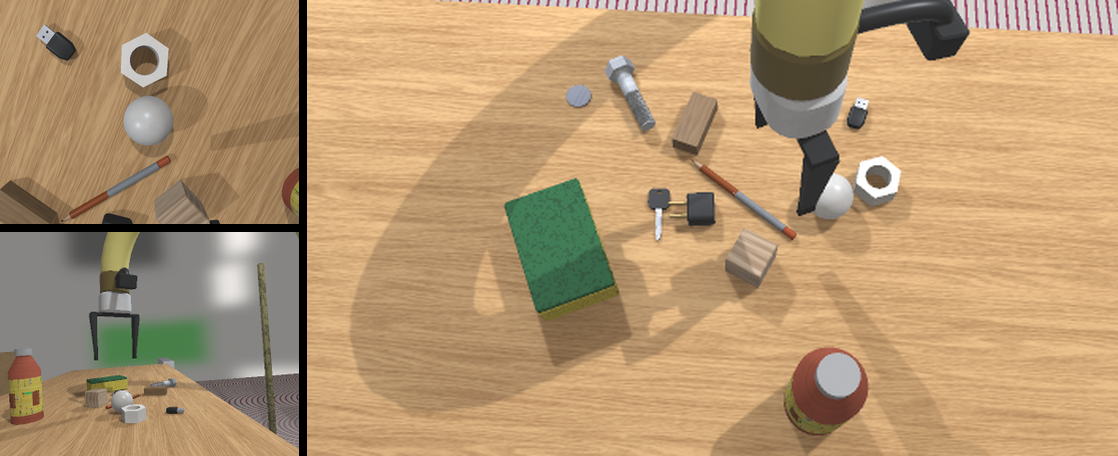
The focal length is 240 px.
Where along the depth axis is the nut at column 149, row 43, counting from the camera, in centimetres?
20.1 centimeters
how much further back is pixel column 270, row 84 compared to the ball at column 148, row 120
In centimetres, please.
4.2 centimeters
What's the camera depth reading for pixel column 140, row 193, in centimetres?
24.7 centimeters
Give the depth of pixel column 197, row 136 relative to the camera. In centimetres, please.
23.8 centimeters
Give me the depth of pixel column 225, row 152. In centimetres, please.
24.2 centimeters
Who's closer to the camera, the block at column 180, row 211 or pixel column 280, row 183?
the block at column 180, row 211
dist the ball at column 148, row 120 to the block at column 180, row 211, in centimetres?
8.9 centimeters
